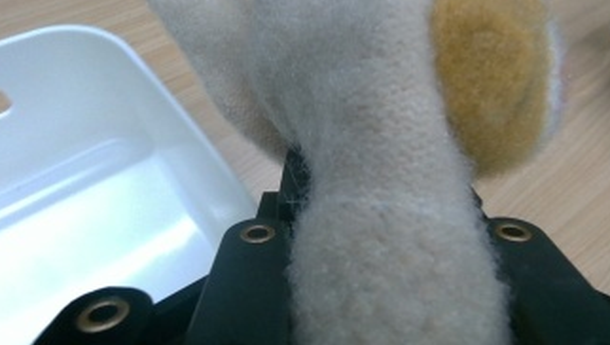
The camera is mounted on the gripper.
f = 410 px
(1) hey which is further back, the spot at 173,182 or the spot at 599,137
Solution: the spot at 599,137
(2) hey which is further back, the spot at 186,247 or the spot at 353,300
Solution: the spot at 186,247
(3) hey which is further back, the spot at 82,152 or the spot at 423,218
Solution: the spot at 82,152
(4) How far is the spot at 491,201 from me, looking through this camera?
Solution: 0.301 m
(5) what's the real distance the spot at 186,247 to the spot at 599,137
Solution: 0.352 m
